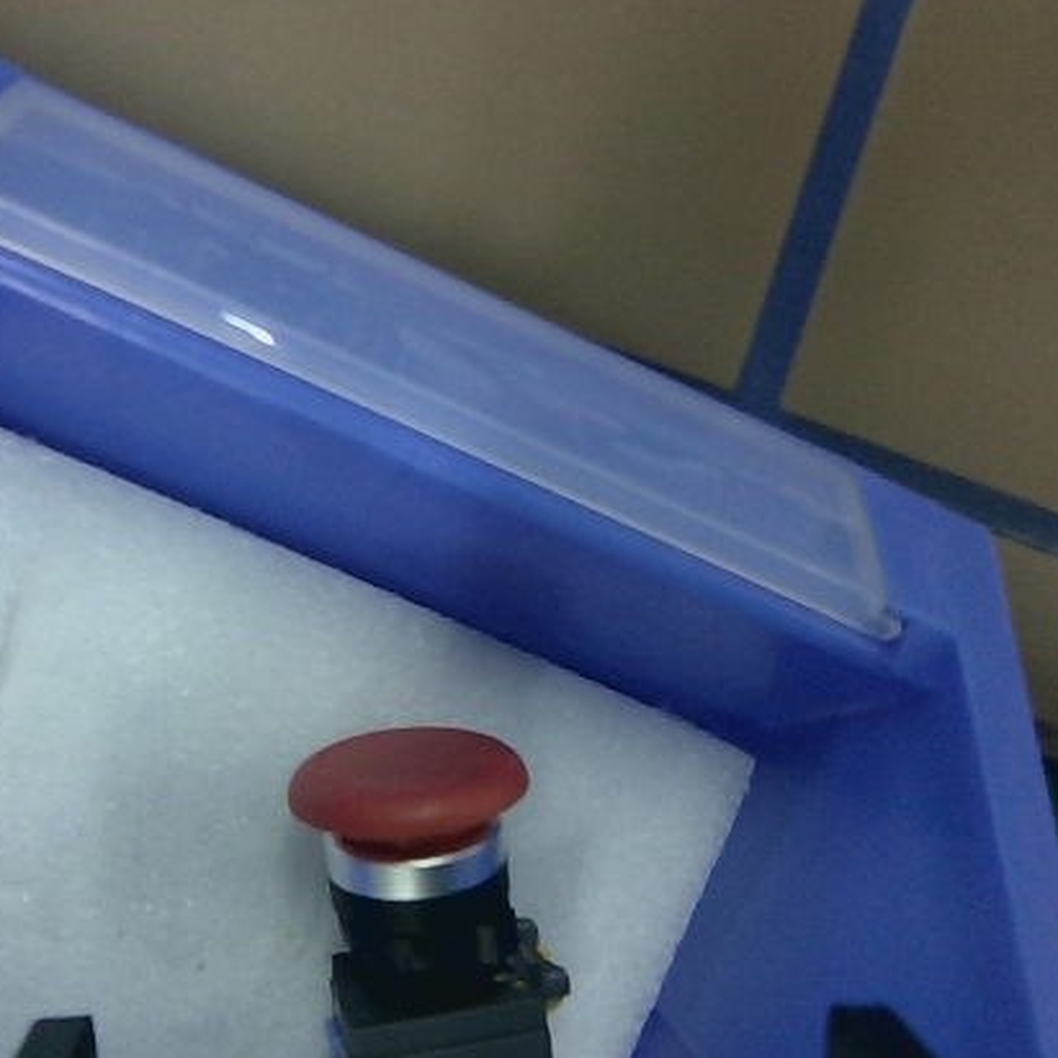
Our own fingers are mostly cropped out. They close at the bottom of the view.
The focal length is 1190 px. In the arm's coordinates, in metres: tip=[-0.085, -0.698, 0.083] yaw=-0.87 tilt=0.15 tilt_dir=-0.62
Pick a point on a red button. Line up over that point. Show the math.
Red button: at (413, 791)
Going straight down, the gripper lands at: (418, 974)
Offset right in the image ~ 0.000 m
Offset up in the image ~ 0.029 m
Image right, in the arm's axes = (cos(yaw), sin(yaw)) = (cos(-0.87), sin(-0.87)) = (0.645, -0.764)
Image up, in the arm's axes = (-sin(yaw), cos(yaw)) = (0.764, 0.645)
Move = offset right * image right + offset up * image up = 0.000 * (0.645, -0.764) + 0.029 * (0.764, 0.645) = (0.022, 0.019) m
New position = tip + move = (-0.085, -0.698) + (0.022, 0.019) = (-0.063, -0.679) m
Distance to move = sqrt(0.022**2 + 0.019**2) = 0.029 m
Already lined up (within 0.02 m)? 0.029 >= 0.02, so no
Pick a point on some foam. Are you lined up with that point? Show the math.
Foam: at (29, 698)
Going straight down, the gripper lands at: (418, 974)
Offset right in the image ~ -0.060 m
Offset up in the image ~ 0.042 m
Image right, in the arm's axes = (cos(yaw), sin(yaw)) = (cos(-0.87), sin(-0.87)) = (0.645, -0.764)
Image up, in the arm's axes = (-sin(yaw), cos(yaw)) = (0.764, 0.645)
Move = offset right * image right + offset up * image up = -0.060 * (0.645, -0.764) + 0.042 * (0.764, 0.645) = (-0.007, 0.073) m
New position = tip + move = (-0.085, -0.698) + (-0.007, 0.073) = (-0.092, -0.625) m
Distance to move = sqrt((-0.007)**2 + 0.073**2) = 0.073 m
Lined up (within 0.02 m)? 0.073 >= 0.02, so no
